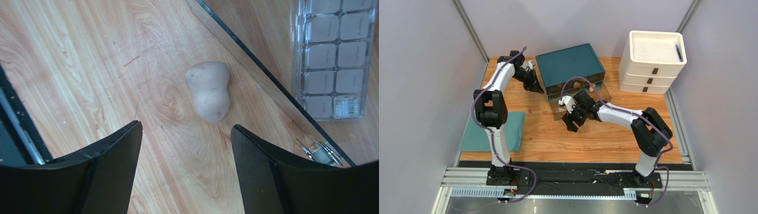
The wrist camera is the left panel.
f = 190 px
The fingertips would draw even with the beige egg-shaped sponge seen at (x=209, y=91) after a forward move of 1.6 inches.
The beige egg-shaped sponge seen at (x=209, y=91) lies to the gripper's right.
